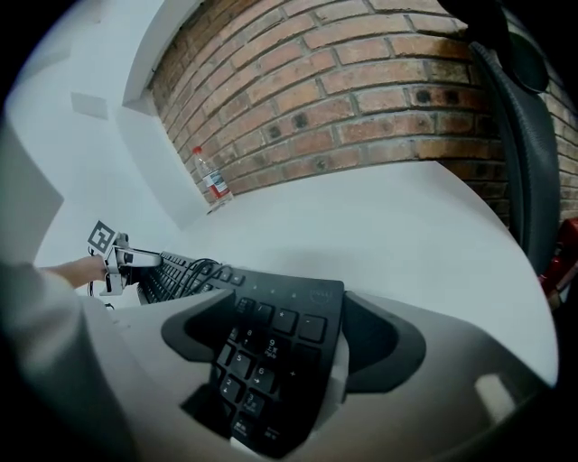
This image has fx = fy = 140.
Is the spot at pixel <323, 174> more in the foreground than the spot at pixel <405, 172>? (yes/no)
no

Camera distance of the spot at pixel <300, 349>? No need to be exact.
Somewhere near 3 inches.

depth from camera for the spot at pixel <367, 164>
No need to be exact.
The depth is 12 inches.

